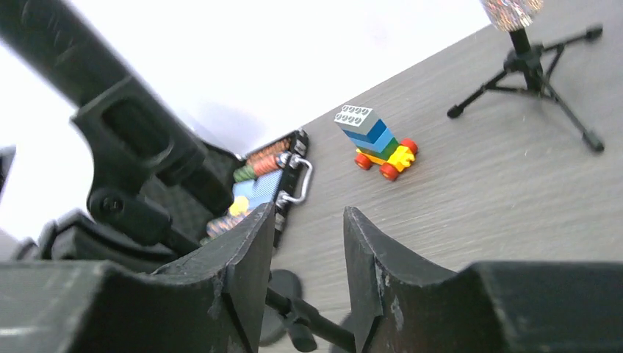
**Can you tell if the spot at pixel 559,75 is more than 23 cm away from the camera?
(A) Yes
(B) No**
A

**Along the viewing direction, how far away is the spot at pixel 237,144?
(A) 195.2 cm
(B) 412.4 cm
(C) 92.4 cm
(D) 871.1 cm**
C

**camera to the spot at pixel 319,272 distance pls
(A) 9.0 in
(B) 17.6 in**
B

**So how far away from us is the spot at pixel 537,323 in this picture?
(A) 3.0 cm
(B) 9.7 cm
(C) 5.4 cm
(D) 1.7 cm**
A

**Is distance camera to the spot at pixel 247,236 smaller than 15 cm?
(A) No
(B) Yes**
B

